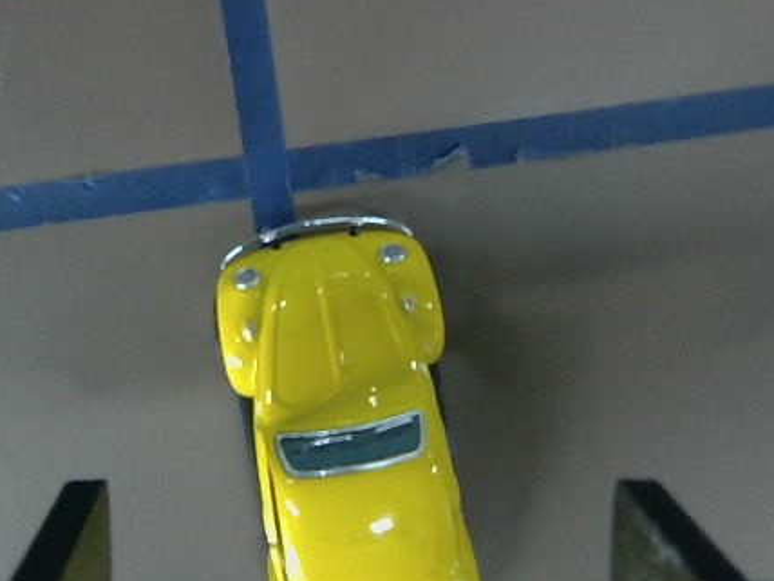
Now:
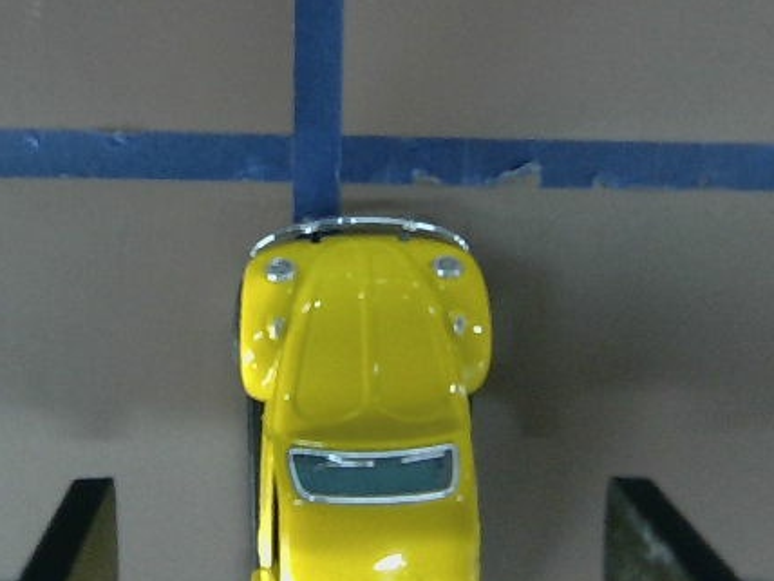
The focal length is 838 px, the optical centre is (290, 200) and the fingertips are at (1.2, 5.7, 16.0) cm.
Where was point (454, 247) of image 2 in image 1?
[398, 234]
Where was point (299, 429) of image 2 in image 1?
[282, 417]
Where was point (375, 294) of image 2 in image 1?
[332, 287]
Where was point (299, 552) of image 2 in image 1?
[296, 524]
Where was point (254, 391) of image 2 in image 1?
[240, 389]
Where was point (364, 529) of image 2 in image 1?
[350, 496]
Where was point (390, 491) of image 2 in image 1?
[369, 459]
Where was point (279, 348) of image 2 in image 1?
[255, 348]
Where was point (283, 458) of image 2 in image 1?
[272, 444]
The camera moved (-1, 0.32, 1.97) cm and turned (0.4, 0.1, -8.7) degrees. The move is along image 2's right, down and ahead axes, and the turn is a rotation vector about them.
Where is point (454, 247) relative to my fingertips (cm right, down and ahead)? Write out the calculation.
Same point in image 1: (398, 234)
Lens distortion: small
With the camera's turn undone = (398, 234) rotated by (-0.4, -0.1, 8.7) degrees = (390, 256)
Parallax in x = 390 - 454 = -64 px
Pixels from centre = 390 - 290 = 100 px
Depth = (focal length * move right - pixels from centre * move ahead) / parallax = (838 * (-1) - 100 * 1.97) / (-64) = (-838 - 197) / (-64) = -1035 / (-64) = 16.2 cm
Right of the camera = (x - centre x) * depth / focal length = (454 - 290) * 16.2 / 838 = 3.2 cm
Down from the camera = (y - centre y) * depth / focal length = (247 - 200) * 16.2 / 838 = 0.9 cm
Offset = (right, down, depth) - fingertips = (3.2, 0.9, 16.2) - (1.2, 5.7, 16.0) = (2.0, -4.8, 0.2) cm
If I closed now, would that point be between the fingertips? no
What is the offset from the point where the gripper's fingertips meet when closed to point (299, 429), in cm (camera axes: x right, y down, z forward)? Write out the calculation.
Same point in image 1: (282, 417)
Lens distortion: small
With the camera's turn undone = (282, 417) rotated by (-0.4, -0.1, 8.7) degrees = (247, 419)
Parallax in x = 247 - 299 = -52 px
Pixels from centre = 247 - 290 = -43 px
Depth = (focal length * move right - pixels from centre * move ahead) / parallax = (838 * (-1) - (-43) * 1.97) / (-52) = (-838 - (-84.71)) / (-52) = -753.29 / (-52) = 14.5 cm
Right of the camera = (x - centre x) * depth / focal length = (299 - 290) * 14.5 / 838 = 0.2 cm
Down from the camera = (y - centre y) * depth / focal length = (429 - 200) * 14.5 / 838 = 4.0 cm
Offset = (right, down, depth) - fingertips = (0.2, 4.0, 14.5) - (1.2, 5.7, 16.0) = (-1.0, -1.7, -1.5) cm
If I closed now, would that point be between the fingertips? no
